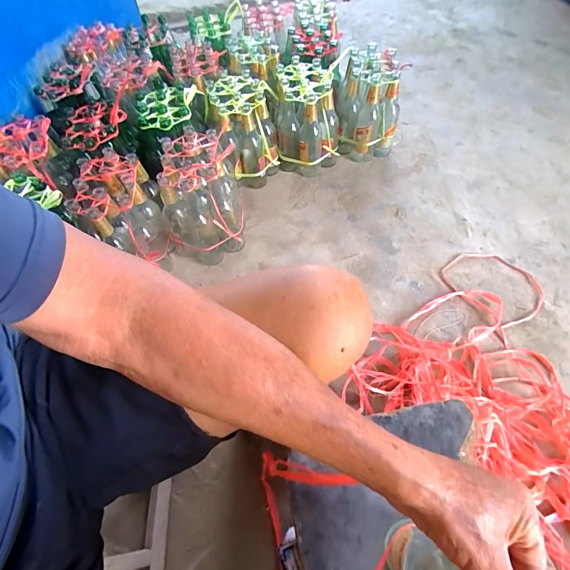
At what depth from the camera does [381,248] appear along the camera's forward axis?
3.057 feet

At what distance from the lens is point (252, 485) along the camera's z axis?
66.3 centimetres

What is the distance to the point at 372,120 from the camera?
1.010m

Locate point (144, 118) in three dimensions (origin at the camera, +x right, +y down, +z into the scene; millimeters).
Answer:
(-390, -462, 865)

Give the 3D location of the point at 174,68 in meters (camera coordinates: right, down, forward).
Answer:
(-0.369, -0.722, 1.036)

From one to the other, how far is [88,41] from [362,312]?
1.491 meters

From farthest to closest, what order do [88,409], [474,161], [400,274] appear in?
1. [474,161]
2. [400,274]
3. [88,409]

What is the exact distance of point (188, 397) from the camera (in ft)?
0.739

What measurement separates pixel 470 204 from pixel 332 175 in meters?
0.451

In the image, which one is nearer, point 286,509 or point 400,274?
point 286,509

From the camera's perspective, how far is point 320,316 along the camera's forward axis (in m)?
0.260

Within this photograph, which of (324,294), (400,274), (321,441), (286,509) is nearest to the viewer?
(321,441)

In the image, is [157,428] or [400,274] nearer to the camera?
[157,428]

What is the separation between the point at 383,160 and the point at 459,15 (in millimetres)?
1652

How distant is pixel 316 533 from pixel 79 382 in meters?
0.351

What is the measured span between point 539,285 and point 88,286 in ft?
3.465

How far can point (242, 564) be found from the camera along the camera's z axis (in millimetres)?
597

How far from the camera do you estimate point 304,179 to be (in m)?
1.098

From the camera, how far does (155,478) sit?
0.348m

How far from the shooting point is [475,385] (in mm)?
718

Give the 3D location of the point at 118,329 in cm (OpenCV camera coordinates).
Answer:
(-10.9, 2.8, 20.8)

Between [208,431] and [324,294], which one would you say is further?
[208,431]

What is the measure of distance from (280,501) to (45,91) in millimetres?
1325
